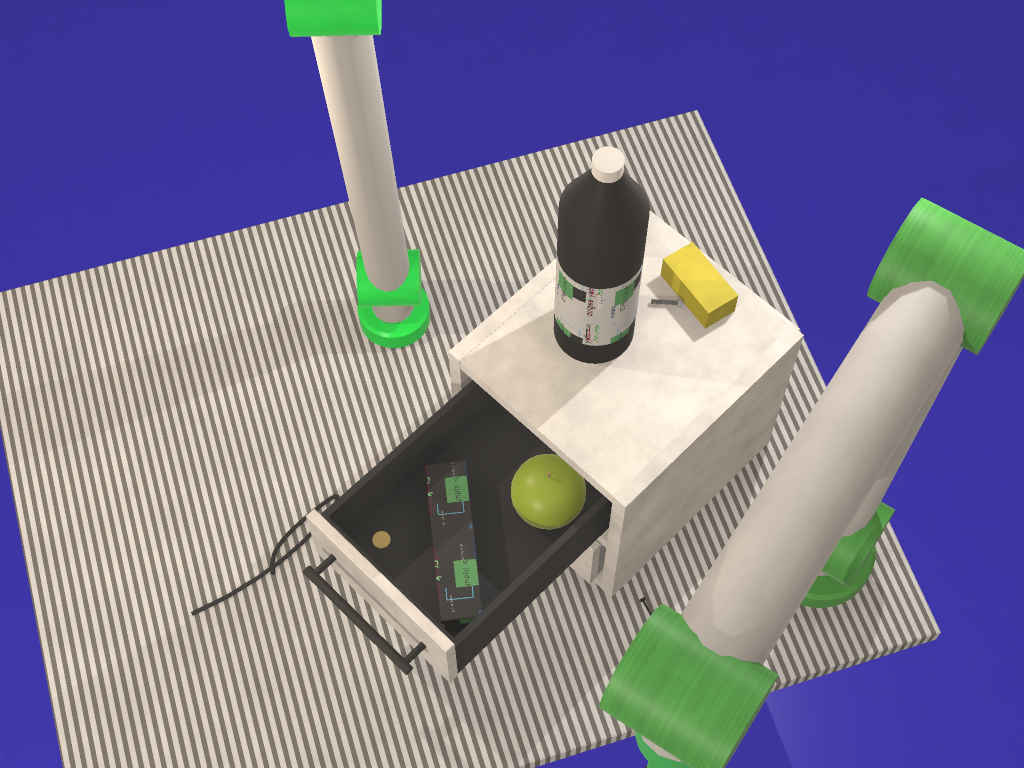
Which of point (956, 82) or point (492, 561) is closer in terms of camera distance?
point (492, 561)

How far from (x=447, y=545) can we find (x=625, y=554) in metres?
0.211

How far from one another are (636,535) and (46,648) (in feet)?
2.298

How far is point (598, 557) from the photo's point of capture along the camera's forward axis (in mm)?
1782

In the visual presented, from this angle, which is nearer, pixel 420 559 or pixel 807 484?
pixel 807 484

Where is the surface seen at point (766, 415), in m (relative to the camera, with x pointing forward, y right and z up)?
(1.831, 0.298, -0.037)

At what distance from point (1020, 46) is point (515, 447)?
6.022 ft

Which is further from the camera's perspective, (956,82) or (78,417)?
(956,82)

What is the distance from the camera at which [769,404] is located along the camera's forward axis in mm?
1804

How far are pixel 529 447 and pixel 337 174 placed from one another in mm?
1335

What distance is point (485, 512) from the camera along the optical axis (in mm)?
1742

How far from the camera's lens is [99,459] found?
1.935 metres

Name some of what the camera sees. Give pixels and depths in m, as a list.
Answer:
- bottle (599, 260): 1.507 m
- coin (381, 539): 1.725 m

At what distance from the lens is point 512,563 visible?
1714 millimetres

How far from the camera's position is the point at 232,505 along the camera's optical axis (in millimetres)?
1906

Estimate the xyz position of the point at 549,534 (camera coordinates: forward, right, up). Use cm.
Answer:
(173.0, 4.1, -16.7)

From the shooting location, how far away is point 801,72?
309.0cm

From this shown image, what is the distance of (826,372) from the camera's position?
277.5 cm
